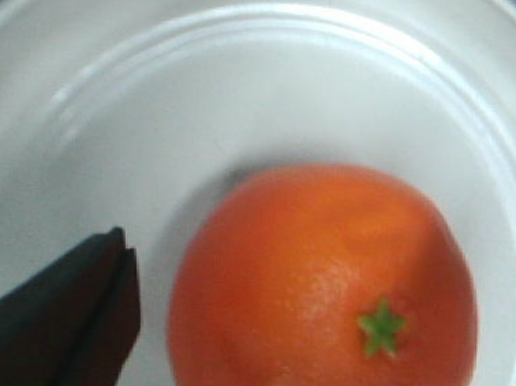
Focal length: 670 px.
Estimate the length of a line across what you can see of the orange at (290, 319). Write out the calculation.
True size ≈ 6.7 cm
Opposite edges: (169, 319), (477, 319)
Size in pixels = 477 - 169 = 308 px
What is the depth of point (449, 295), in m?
0.14
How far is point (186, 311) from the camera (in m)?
0.14
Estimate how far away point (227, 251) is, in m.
0.14
